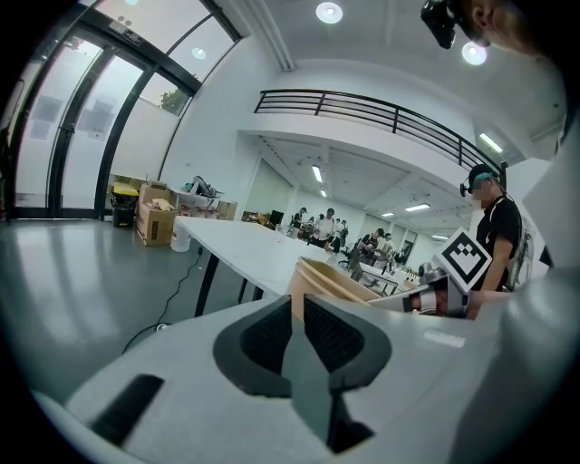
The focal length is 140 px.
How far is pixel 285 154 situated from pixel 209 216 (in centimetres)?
301.9

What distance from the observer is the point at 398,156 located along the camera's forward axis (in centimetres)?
171.4

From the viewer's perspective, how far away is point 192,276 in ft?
3.963

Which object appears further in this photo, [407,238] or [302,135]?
[407,238]

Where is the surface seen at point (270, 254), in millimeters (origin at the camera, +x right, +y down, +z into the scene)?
(-95, 102, 588)

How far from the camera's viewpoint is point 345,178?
13.686 feet

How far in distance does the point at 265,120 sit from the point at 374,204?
4.801 metres

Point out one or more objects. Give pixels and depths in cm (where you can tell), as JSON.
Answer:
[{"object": "tub", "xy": [326, 276]}, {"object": "table", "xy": [240, 249], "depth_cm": 51.1}]

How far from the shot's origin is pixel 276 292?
324 millimetres

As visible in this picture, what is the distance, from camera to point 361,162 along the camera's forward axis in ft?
9.351

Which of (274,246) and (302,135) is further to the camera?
(302,135)

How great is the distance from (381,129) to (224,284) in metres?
3.461

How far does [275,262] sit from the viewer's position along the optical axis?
20.52 inches

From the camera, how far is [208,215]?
7.519ft

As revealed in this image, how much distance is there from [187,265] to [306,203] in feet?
15.448

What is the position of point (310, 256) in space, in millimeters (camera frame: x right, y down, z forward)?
(106, 147, 791)

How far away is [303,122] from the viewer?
7.089ft

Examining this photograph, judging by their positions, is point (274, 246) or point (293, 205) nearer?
point (274, 246)
